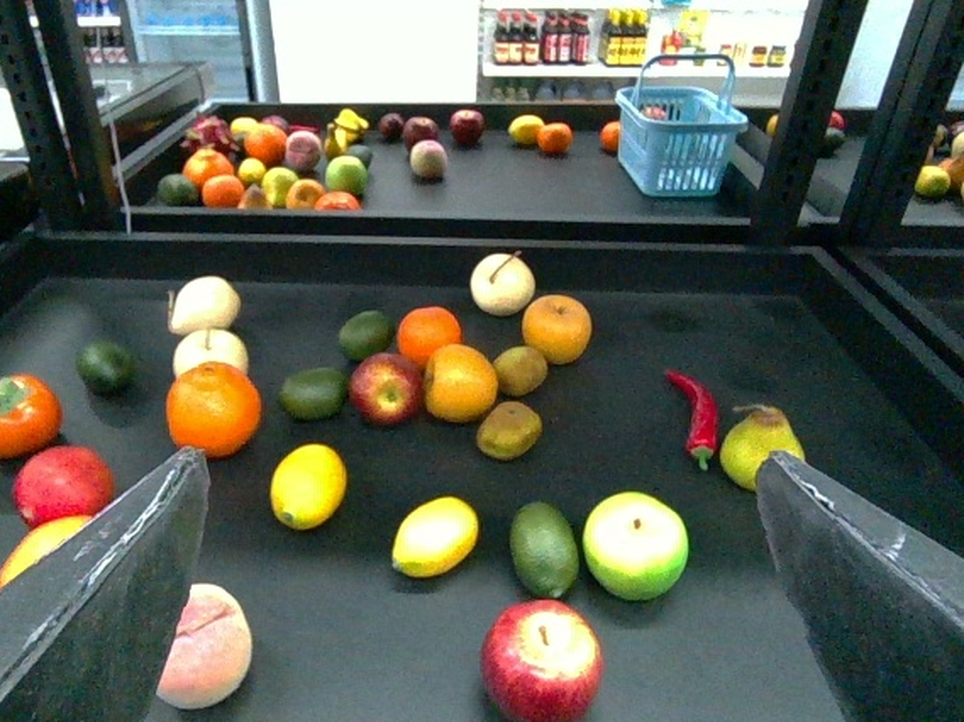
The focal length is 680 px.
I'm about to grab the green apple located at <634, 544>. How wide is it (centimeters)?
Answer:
About 8.6 cm, judging by the image.
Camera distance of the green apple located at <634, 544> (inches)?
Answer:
I'd say 21.4 in.
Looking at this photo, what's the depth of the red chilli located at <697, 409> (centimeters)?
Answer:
Estimated at 73.8 cm.
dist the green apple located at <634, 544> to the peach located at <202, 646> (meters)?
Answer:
That's roughly 0.335 m.
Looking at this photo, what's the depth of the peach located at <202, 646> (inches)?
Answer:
I'd estimate 18.0 in.
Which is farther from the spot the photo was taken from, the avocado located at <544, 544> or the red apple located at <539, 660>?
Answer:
Looks like the avocado.
